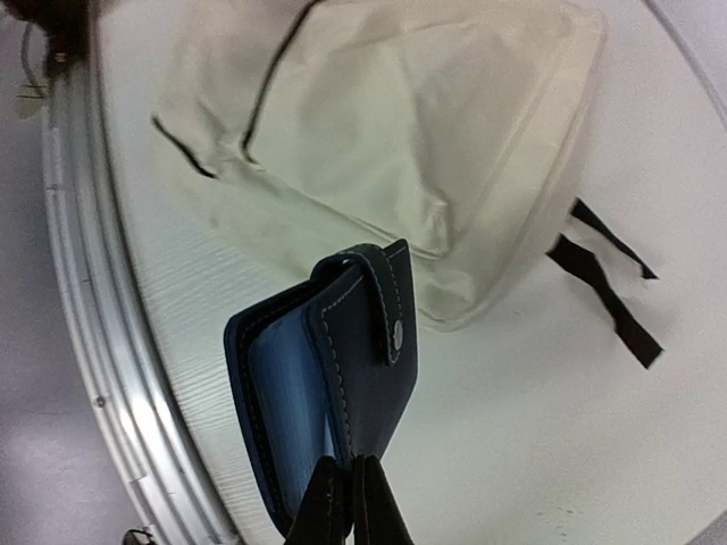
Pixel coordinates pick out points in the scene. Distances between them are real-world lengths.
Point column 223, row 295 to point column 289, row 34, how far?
221mm

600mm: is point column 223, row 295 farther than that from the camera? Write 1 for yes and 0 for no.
0

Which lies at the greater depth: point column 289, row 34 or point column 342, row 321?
Point column 289, row 34

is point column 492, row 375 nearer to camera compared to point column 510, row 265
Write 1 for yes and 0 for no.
0

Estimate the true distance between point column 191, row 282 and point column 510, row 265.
268mm

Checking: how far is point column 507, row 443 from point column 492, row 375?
64mm

